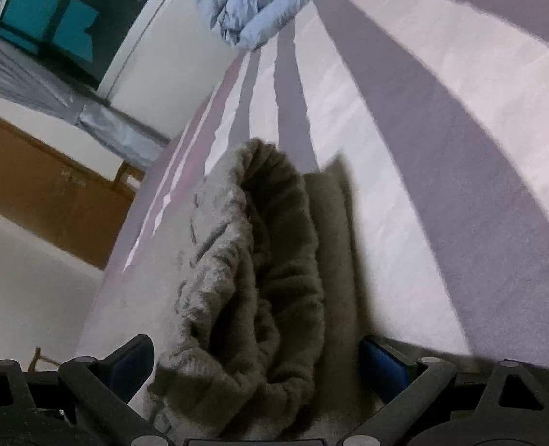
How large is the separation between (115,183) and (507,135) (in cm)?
213.8

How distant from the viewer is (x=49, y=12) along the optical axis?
137.9 cm

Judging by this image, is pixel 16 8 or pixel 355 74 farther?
pixel 16 8

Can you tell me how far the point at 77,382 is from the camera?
71 mm

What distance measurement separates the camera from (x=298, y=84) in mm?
367

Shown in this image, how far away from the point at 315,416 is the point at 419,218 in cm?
8.9

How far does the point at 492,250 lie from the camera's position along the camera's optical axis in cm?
10.7

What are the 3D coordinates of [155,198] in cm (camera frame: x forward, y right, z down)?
(87.6, -29.9, -6.5)

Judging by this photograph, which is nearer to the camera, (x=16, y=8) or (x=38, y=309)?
(x=16, y=8)

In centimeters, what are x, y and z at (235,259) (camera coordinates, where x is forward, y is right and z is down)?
(12.9, -1.4, 1.3)

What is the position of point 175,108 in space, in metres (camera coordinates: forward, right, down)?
(1.732, -0.495, -0.592)

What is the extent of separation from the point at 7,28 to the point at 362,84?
7.098 feet

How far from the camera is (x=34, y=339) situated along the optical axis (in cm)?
189.7

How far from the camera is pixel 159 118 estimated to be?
1760 millimetres

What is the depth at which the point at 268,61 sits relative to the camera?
0.57 metres

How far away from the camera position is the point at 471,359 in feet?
0.31

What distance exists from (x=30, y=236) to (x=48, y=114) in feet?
3.59

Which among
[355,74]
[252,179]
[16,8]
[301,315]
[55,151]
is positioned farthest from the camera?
[55,151]

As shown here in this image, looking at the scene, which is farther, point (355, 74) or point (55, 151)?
point (55, 151)

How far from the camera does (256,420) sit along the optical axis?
106 mm

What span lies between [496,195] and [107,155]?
6.714 feet

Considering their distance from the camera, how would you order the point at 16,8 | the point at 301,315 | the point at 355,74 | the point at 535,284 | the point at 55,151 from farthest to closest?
the point at 55,151
the point at 16,8
the point at 355,74
the point at 301,315
the point at 535,284

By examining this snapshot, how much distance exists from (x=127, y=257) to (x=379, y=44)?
2.436ft
